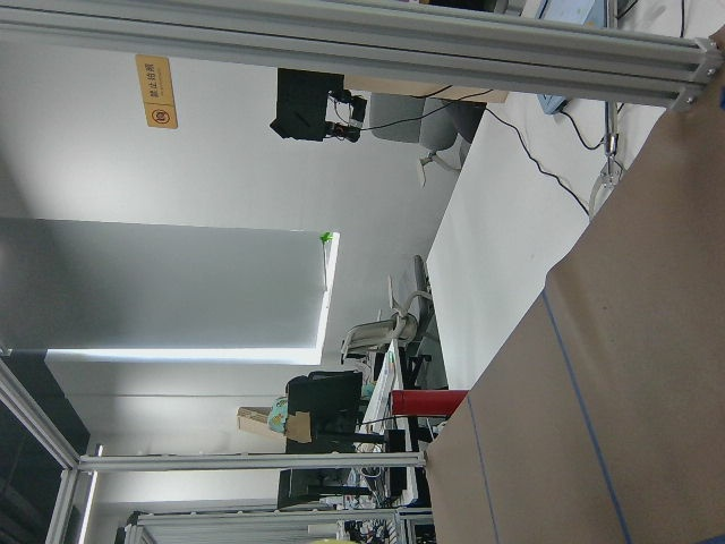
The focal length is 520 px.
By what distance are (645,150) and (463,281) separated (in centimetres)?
90.7

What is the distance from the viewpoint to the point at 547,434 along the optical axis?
0.820 meters

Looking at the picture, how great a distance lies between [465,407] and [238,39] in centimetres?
94.8

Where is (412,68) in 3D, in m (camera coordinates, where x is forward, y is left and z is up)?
(0.488, -0.046, 0.188)

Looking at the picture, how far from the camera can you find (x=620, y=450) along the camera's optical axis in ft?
2.125

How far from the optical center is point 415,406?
1.358m

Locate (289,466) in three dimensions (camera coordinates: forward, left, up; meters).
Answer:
(1.395, 0.198, -0.522)

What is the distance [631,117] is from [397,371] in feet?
5.387

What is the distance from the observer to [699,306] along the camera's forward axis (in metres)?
0.533

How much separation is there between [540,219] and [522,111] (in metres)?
0.271

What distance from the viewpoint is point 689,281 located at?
548mm

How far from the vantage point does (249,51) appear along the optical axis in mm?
463

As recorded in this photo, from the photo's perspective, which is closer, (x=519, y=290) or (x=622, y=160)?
(x=622, y=160)

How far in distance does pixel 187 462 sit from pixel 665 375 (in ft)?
3.903

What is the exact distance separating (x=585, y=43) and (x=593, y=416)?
1.564ft

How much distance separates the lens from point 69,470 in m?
1.327

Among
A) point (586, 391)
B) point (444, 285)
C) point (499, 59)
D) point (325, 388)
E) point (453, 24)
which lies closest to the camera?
point (453, 24)

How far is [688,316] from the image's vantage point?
0.548 m

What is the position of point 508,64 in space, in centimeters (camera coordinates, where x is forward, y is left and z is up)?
(49.1, -13.5, 19.3)

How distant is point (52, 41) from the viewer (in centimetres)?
44.0

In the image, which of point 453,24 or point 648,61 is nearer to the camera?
point 453,24

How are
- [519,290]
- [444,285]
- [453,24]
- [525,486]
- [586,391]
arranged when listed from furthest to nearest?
[444,285]
[519,290]
[525,486]
[586,391]
[453,24]

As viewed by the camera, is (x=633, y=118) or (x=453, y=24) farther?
(x=633, y=118)
